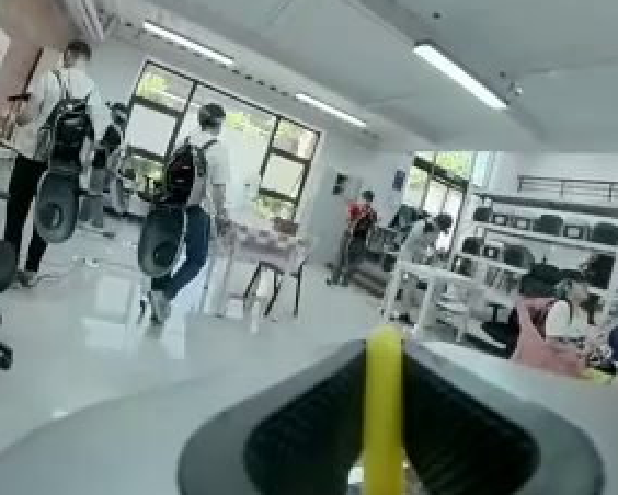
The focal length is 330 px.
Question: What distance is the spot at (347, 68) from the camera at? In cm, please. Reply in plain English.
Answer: Along the camera's viewing axis, the spot at (347, 68) is 367.1 centimeters out.

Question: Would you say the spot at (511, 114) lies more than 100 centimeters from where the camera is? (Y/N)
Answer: Y

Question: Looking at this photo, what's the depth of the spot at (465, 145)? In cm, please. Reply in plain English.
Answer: The spot at (465, 145) appears at a camera distance of 417.7 centimeters.

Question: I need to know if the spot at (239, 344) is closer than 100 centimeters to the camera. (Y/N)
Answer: N

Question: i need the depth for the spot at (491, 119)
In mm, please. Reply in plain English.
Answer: Seen from the camera, the spot at (491, 119) lies at a depth of 3596 millimeters.

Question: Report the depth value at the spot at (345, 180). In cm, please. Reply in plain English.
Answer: From the lens, the spot at (345, 180) is about 496.9 centimeters away.

